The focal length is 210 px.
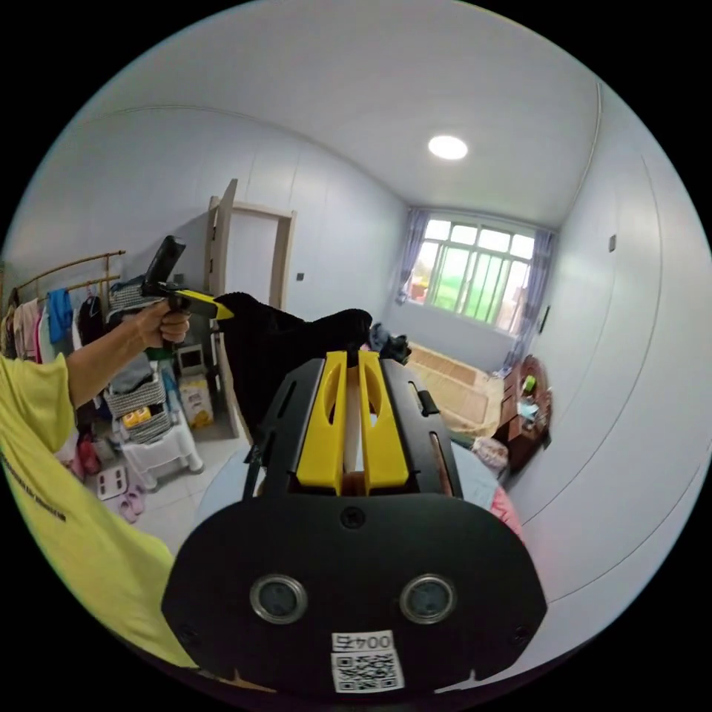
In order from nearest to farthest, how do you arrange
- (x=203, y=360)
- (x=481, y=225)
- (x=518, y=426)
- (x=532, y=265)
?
1. (x=518, y=426)
2. (x=203, y=360)
3. (x=532, y=265)
4. (x=481, y=225)

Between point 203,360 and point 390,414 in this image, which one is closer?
point 390,414

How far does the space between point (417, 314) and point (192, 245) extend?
3312 millimetres

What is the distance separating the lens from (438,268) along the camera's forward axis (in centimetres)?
321.5

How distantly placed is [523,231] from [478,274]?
1100mm

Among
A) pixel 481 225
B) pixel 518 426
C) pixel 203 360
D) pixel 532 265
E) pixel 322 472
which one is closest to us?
pixel 322 472

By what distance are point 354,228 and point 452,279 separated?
1.82 meters

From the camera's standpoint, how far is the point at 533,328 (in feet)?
7.31

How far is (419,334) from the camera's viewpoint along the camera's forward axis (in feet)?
11.52

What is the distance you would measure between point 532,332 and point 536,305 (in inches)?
15.48

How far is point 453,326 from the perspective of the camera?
3.13 metres

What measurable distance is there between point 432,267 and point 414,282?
0.42 metres

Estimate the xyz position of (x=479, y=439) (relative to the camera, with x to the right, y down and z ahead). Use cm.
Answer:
(95.6, 61.9, 137.9)

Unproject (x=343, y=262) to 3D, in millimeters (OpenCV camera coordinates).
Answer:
(-202, -1345, 2658)

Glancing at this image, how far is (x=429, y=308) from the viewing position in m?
3.34

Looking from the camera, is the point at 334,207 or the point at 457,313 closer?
the point at 334,207

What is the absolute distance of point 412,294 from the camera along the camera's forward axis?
11.733 ft

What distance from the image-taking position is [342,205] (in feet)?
7.47

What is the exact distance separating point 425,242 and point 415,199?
79.5 centimetres

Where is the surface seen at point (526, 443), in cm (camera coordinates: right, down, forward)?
(116.7, 57.1, 106.7)

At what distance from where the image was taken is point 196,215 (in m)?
1.18

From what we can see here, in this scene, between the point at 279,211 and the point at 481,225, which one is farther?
the point at 481,225

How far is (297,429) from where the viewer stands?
0.238 ft
